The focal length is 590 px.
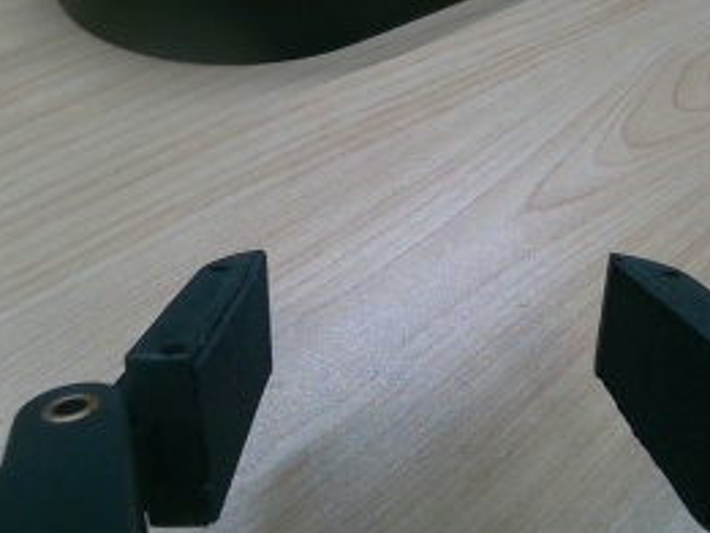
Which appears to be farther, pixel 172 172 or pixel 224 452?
pixel 172 172

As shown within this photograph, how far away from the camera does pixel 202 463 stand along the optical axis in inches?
2.75

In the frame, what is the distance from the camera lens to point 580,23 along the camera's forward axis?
22.2 centimetres

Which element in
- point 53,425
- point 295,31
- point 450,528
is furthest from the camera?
point 295,31

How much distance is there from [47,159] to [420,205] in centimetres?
10.7

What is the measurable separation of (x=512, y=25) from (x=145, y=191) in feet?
0.485

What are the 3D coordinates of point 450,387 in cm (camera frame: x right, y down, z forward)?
(2.1, 2.7, 12.9)

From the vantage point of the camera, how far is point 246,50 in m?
0.197

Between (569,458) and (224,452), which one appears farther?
(569,458)

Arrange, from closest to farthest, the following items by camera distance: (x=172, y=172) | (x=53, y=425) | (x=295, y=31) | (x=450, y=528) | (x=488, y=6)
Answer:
(x=53, y=425)
(x=450, y=528)
(x=172, y=172)
(x=295, y=31)
(x=488, y=6)

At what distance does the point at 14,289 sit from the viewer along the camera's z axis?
14.4cm

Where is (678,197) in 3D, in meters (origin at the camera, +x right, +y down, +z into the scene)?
(0.093, -0.020, 0.166)

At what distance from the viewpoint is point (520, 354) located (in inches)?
5.29

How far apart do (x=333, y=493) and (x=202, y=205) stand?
0.278 feet

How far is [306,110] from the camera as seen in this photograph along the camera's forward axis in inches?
7.36

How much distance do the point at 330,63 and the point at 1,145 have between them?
0.104 meters

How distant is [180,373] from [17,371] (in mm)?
83

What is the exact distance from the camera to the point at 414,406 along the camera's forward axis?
0.126 metres

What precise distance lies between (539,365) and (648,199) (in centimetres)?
6.8

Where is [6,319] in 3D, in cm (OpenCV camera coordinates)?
(-8.0, 1.2, 13.8)

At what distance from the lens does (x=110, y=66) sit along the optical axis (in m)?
0.199

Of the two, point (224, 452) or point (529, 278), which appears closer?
point (224, 452)

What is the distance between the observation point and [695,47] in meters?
0.214
